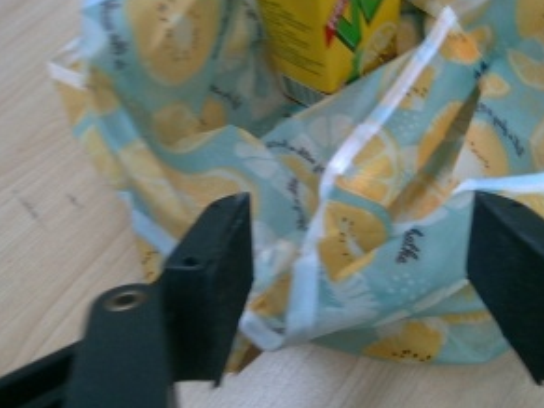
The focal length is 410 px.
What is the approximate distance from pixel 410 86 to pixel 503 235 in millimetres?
127

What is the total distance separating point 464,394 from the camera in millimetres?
159

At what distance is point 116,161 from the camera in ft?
0.598

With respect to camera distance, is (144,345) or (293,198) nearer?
(144,345)

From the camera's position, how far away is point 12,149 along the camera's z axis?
279 millimetres

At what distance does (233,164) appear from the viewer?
7.91 inches

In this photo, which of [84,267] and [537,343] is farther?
[84,267]

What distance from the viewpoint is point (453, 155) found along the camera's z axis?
0.195 m

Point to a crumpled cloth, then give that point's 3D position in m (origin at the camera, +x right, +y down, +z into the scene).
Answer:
(390, 207), at (0.057, 0.002, 0.190)

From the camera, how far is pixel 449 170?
19.3 cm

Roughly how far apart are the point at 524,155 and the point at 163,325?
0.182 metres

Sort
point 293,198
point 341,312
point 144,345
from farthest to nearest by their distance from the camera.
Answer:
point 293,198, point 341,312, point 144,345

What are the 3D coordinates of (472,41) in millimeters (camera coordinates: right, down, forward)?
(102, -83, 194)

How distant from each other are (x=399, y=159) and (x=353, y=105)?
39 mm

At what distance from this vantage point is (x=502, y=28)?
193mm

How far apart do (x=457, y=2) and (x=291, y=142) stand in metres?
0.111

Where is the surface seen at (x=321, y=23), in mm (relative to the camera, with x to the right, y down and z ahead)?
(22, -79, 175)

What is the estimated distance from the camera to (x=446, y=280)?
14.7 cm

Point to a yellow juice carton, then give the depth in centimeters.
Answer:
(328, 27), 17.9 centimeters
